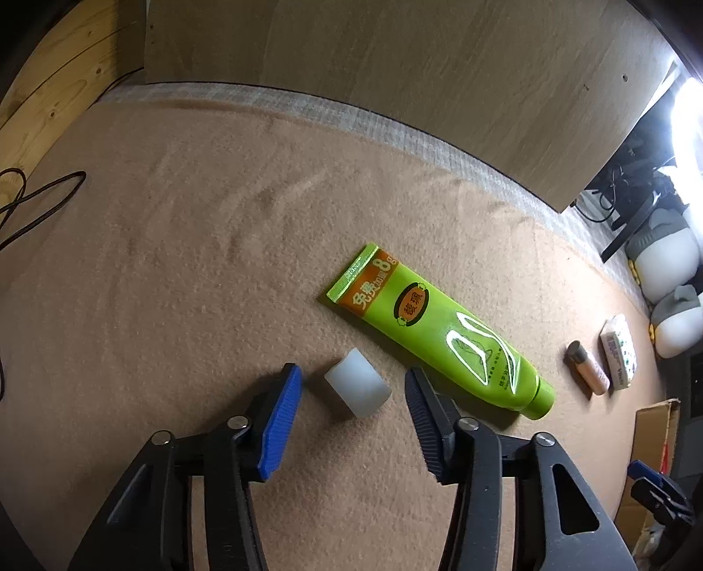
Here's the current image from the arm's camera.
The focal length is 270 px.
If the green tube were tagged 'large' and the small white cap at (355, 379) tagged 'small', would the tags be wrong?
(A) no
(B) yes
A
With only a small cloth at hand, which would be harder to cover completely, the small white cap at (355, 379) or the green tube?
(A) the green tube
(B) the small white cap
A
